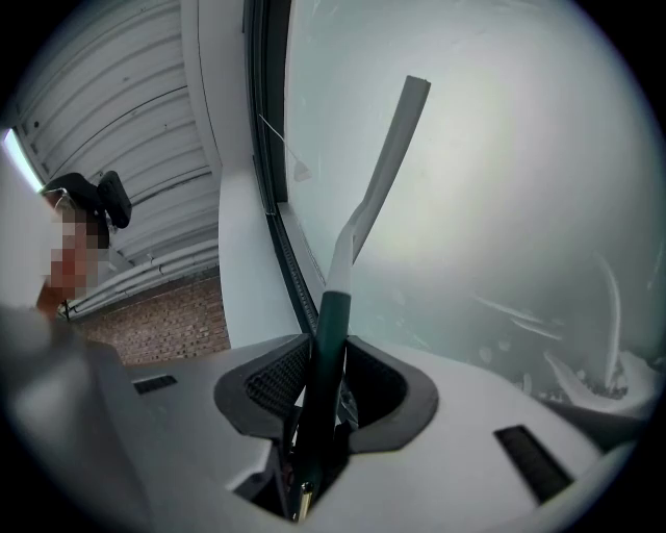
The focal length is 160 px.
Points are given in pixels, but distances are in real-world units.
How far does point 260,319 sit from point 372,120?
57.5cm

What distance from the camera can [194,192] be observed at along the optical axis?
3.931 ft

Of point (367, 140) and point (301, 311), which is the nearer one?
point (367, 140)

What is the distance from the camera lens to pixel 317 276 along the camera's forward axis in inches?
20.46

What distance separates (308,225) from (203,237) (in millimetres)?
1909

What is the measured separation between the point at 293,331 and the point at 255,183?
2.807 feet

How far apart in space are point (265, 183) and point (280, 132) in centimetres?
19.6

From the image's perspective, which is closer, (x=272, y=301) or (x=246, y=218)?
(x=272, y=301)

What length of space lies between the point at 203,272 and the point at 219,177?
1.173m

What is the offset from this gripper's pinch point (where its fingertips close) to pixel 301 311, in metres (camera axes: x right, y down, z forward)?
(-0.085, 0.111, 0.378)

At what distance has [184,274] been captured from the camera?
150.9cm

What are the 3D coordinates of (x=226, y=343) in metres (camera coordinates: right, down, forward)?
(-1.038, 0.828, 1.301)

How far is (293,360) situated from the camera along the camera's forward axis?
0.081 m

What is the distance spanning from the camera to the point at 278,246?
1.980 ft

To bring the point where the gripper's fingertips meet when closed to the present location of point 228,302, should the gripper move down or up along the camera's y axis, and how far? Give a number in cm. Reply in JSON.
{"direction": "down", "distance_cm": 9.5}

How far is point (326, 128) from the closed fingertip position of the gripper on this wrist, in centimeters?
33.8

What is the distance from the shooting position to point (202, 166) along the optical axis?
1.062m

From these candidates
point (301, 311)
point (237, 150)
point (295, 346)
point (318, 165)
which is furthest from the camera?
point (237, 150)

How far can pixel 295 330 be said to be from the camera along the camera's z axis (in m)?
0.479

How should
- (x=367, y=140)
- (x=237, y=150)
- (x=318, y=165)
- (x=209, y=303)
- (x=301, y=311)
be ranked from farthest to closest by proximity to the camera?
(x=209, y=303) → (x=237, y=150) → (x=301, y=311) → (x=318, y=165) → (x=367, y=140)

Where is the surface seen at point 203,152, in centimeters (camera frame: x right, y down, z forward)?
(-109.6, -93.9, 97.4)

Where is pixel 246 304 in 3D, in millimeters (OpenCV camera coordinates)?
(-292, 153, 499)

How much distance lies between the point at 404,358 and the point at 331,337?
0.048 metres

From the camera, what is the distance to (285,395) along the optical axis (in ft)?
0.243

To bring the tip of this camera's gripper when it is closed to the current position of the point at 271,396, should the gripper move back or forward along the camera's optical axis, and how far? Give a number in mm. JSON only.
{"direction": "back", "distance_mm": 44}

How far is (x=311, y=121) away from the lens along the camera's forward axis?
278 millimetres

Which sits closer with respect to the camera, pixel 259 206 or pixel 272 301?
pixel 272 301
